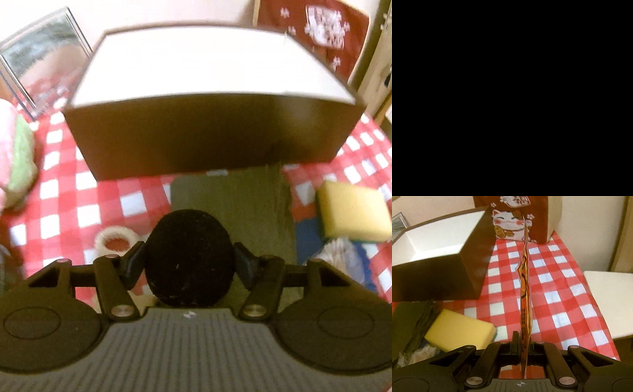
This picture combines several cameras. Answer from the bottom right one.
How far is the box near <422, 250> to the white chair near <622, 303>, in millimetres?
About 916 millimetres apart.

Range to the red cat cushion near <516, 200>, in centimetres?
Roughly 35.7 centimetres.

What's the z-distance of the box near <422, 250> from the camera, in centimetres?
About 52.2 centimetres from the camera.

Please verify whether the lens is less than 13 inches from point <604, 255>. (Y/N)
N

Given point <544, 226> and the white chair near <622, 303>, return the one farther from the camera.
The more distant is the white chair near <622, 303>.

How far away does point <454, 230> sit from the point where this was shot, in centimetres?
46.0 centimetres from the camera.

